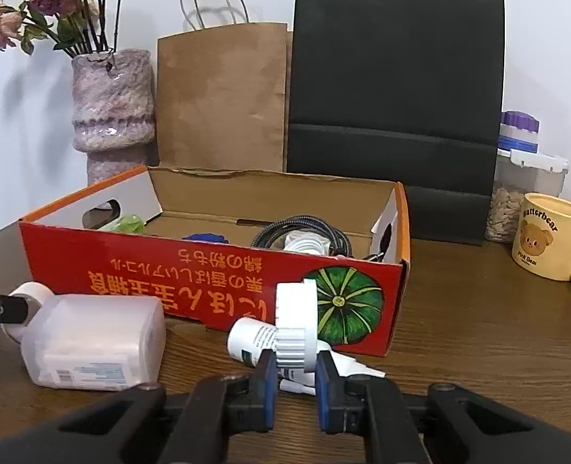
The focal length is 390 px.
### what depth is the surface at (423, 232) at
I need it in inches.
18.0 inches

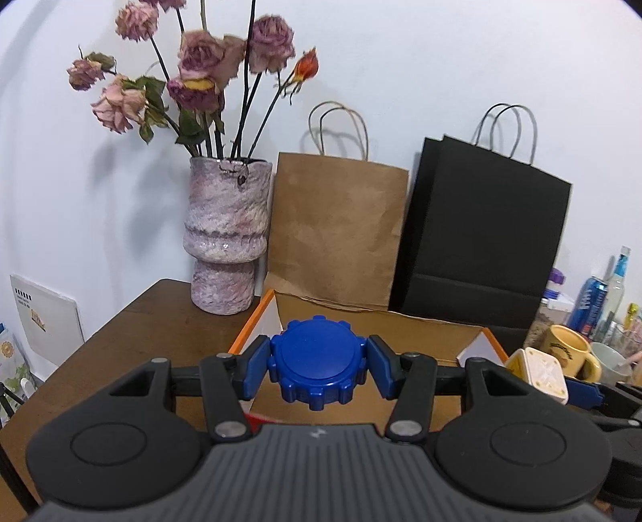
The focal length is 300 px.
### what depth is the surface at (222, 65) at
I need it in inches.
10.3 inches

